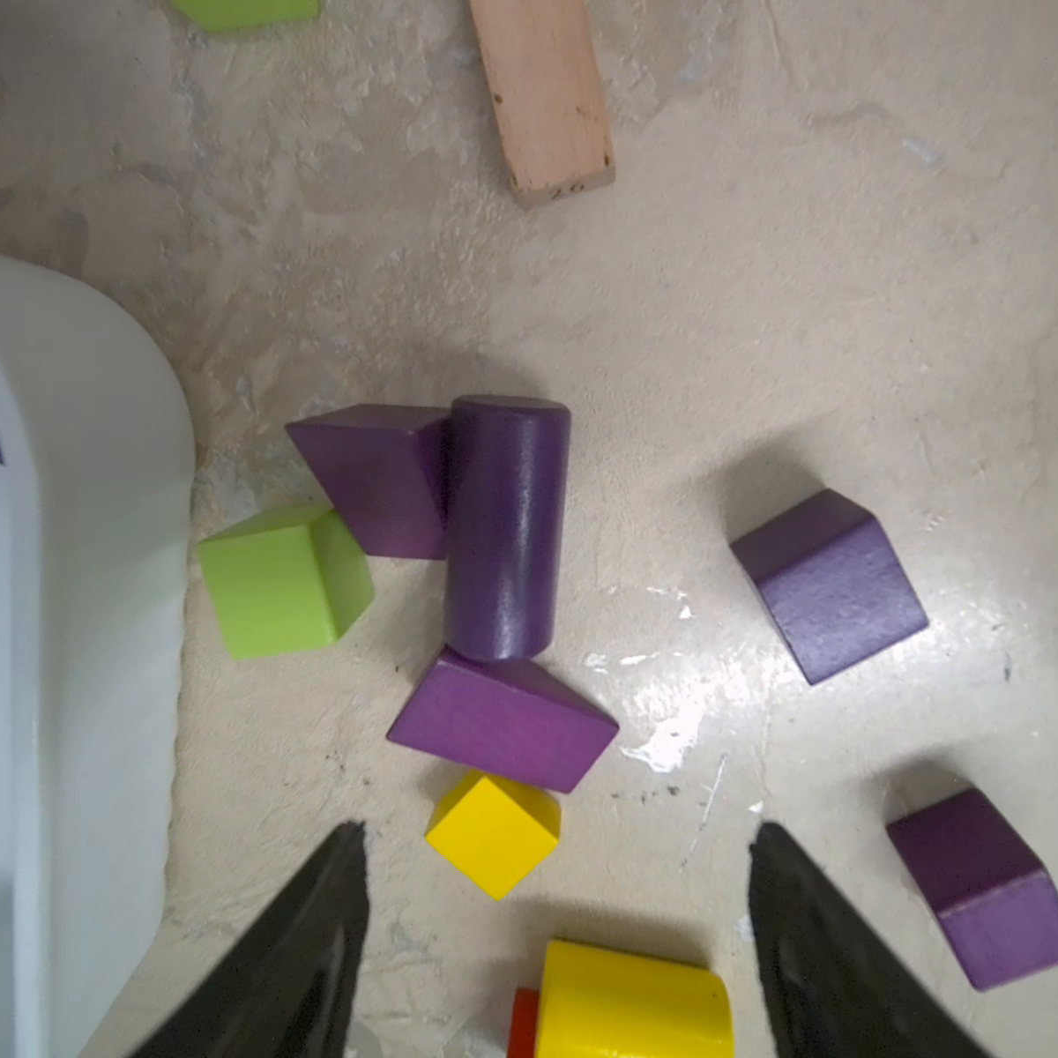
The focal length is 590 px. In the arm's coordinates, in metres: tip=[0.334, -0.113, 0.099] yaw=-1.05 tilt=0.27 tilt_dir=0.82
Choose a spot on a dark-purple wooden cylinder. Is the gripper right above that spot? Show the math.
Dark-purple wooden cylinder: at (510, 435)
Where the gripper would land: (585, 633)
Gap right in the image: about -0.016 m
Gap up in the image: about 0.058 m
Image right, in the arm's axes = (cos(yaw), sin(yaw)) = (cos(-1.05), sin(-1.05)) = (0.498, -0.867)
Image up, in the arm's axes = (-sin(yaw), cos(yaw)) = (0.867, 0.498)
Move = gap right * image right + gap up * image up = -0.016 * (0.498, -0.867) + 0.058 * (0.867, 0.498) = (0.042, 0.043) m
Goal = tip + move = (0.334, -0.113) + (0.042, 0.043) = (0.376, -0.070) m
Length of the move = sqrt(0.042^2 + 0.043^2) = 0.060 m
Lined up (within 0.02 m)? 0.060 >= 0.02, so no
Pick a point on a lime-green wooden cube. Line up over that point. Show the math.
Lime-green wooden cube: at (286, 575)
Where the gripper would land: (585, 633)
Gap right in the image: about -0.073 m
Gap up in the image: about 0.025 m
Image right, in the arm's axes = (cos(yaw), sin(yaw)) = (cos(-1.05), sin(-1.05)) = (0.498, -0.867)
Image up, in the arm's axes = (-sin(yaw), cos(yaw)) = (0.867, 0.498)
Move = gap right * image right + gap up * image up = -0.073 * (0.498, -0.867) + 0.025 * (0.867, 0.498) = (-0.015, 0.076) m
Goal = tip + move = (0.334, -0.113) + (-0.015, 0.076) = (0.319, -0.037) m
Length of the move = sqrt((-0.015)^2 + 0.076^2) = 0.077 m
Lined up to begin with (within 0.02 m)? 0.077 >= 0.02, so no
